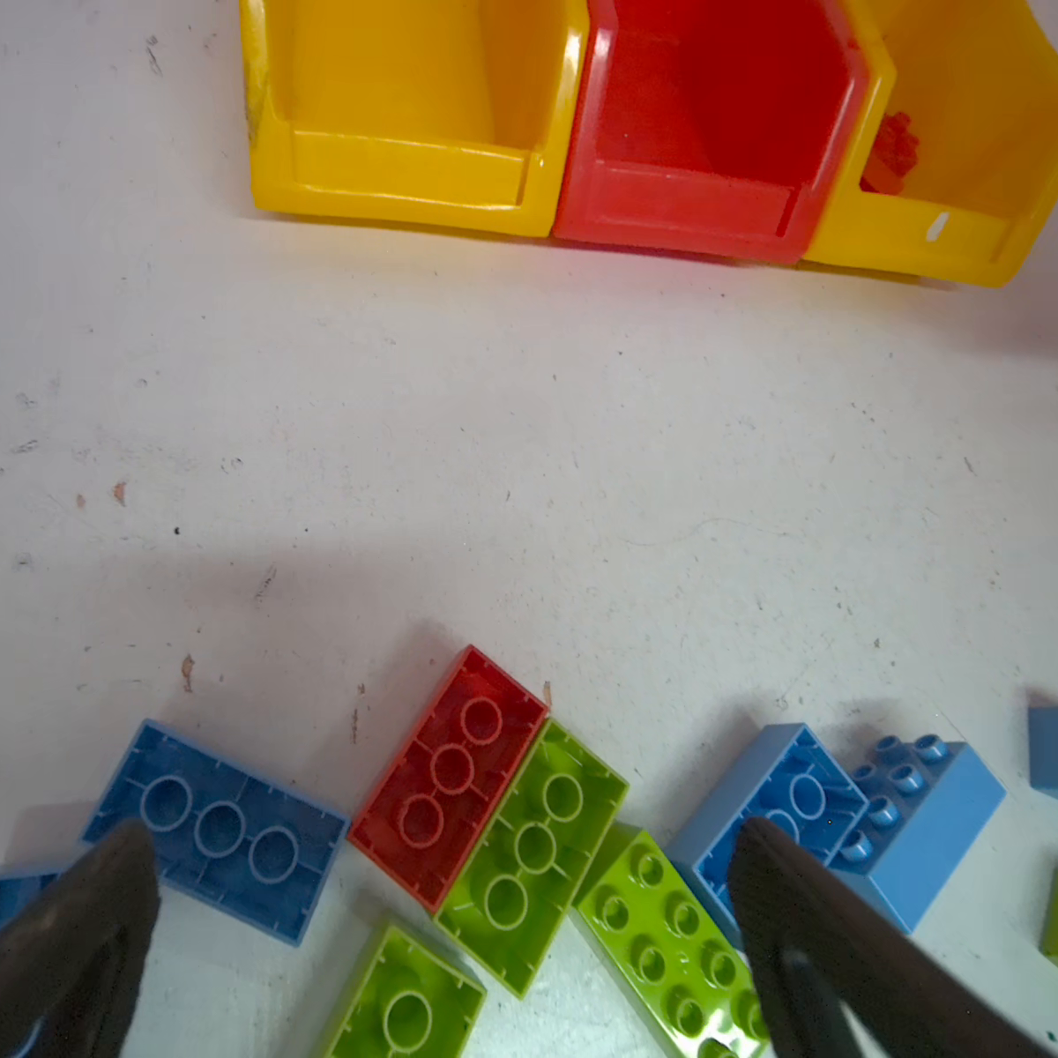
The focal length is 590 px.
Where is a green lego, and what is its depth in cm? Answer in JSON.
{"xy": [505, 905], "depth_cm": 17.4}
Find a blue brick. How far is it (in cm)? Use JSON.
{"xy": [247, 843], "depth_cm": 16.7}
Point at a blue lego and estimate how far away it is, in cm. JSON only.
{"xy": [787, 784], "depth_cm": 19.8}
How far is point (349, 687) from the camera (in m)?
0.201
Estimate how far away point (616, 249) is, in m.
0.288
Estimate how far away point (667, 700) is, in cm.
22.2
